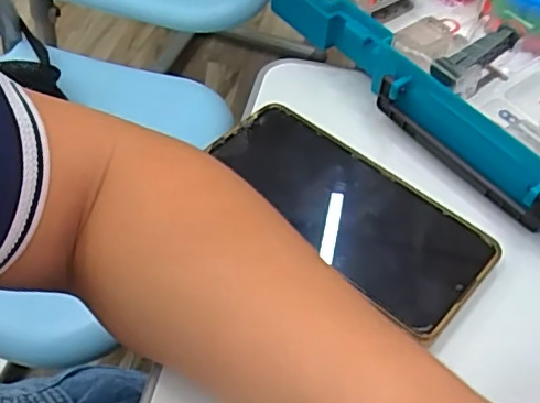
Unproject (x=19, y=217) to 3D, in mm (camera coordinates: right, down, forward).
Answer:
(-100, 6, 245)

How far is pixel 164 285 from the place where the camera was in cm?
24.2

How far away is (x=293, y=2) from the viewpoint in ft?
1.314

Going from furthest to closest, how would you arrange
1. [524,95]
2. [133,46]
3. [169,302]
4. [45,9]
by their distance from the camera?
[133,46]
[45,9]
[524,95]
[169,302]

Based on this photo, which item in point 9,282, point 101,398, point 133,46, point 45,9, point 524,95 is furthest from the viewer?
point 133,46

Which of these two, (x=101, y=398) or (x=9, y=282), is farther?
(x=101, y=398)

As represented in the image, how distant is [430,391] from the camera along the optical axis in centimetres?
17.1

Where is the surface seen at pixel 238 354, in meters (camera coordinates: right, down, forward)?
(-0.011, 0.052, 0.208)

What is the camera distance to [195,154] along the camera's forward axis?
0.278 metres

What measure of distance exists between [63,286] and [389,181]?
0.180 meters

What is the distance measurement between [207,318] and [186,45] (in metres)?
1.195

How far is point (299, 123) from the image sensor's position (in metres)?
0.363

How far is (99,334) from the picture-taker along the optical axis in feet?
1.969

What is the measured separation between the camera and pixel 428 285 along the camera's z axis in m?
0.296

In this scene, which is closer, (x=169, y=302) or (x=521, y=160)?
(x=169, y=302)

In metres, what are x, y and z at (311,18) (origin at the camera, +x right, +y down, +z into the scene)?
(0.027, -0.118, 0.390)

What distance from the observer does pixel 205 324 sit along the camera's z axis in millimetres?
224

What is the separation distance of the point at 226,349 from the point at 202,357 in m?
0.021

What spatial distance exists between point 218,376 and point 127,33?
50.61 inches

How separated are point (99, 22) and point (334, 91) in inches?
43.68

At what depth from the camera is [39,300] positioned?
592 millimetres

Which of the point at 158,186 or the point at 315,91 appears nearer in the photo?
the point at 158,186
